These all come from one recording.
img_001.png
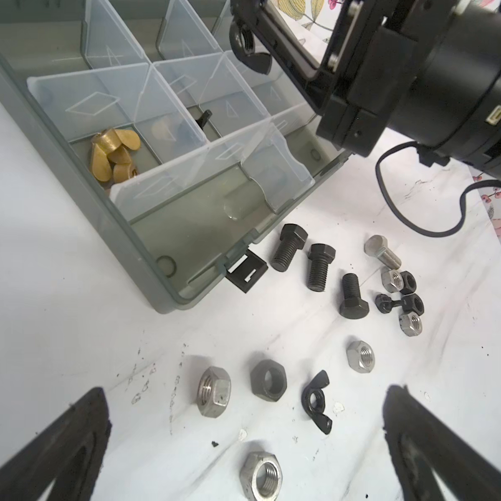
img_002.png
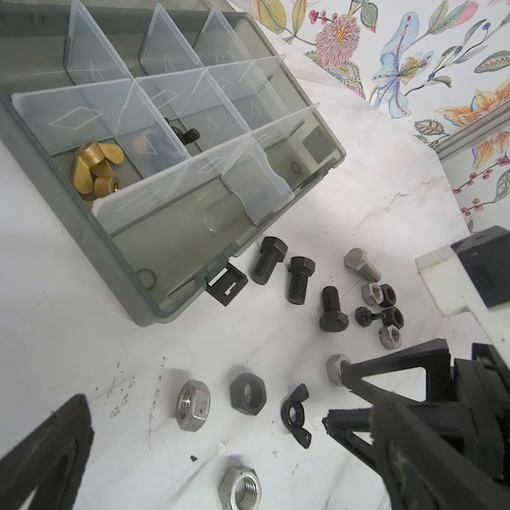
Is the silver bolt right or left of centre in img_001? right
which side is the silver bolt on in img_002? right
